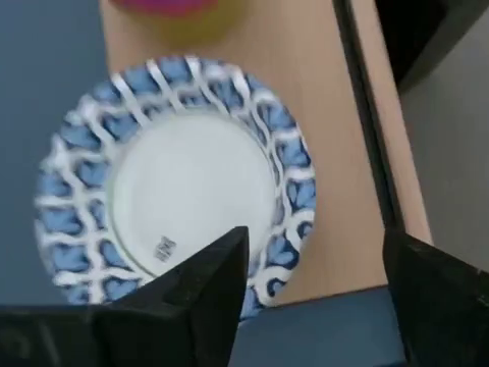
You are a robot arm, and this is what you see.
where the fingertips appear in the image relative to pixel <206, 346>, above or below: above
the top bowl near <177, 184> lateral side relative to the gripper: left
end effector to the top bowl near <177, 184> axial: 13.2 cm
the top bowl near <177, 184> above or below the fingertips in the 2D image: above
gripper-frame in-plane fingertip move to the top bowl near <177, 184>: left by 9.1 cm, then down by 2.9 cm
